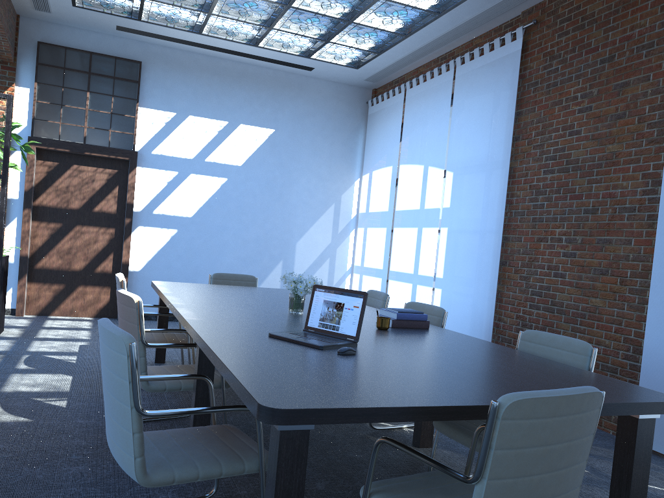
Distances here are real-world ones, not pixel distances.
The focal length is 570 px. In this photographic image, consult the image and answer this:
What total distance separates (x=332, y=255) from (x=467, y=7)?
4.46m

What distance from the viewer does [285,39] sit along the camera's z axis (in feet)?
25.0

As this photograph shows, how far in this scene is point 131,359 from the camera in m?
2.05

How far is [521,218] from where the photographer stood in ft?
19.4

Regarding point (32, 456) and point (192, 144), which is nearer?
point (32, 456)

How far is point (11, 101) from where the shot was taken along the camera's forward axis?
211 inches

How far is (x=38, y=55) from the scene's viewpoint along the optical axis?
769 centimetres

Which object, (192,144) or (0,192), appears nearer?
(0,192)

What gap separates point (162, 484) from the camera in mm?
2167

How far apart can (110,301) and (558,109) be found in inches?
252

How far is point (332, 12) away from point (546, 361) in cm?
513

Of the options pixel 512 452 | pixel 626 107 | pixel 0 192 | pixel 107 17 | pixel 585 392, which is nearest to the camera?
pixel 512 452

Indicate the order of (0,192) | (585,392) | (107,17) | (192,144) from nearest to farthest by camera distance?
(585,392)
(0,192)
(107,17)
(192,144)

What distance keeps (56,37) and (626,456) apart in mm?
8342

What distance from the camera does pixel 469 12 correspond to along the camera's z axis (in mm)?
6266

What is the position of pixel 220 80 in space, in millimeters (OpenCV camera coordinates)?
(-1683, -2886, 8643)

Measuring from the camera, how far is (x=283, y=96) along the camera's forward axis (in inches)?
355

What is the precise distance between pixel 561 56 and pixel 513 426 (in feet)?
16.0

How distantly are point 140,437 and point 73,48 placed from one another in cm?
735

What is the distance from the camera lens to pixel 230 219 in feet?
29.0

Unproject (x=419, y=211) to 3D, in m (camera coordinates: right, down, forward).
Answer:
(1.17, -0.81, 7.67)

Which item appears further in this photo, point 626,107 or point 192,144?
point 192,144

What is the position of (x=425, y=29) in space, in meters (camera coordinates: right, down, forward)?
(1.11, -2.88, 6.84)
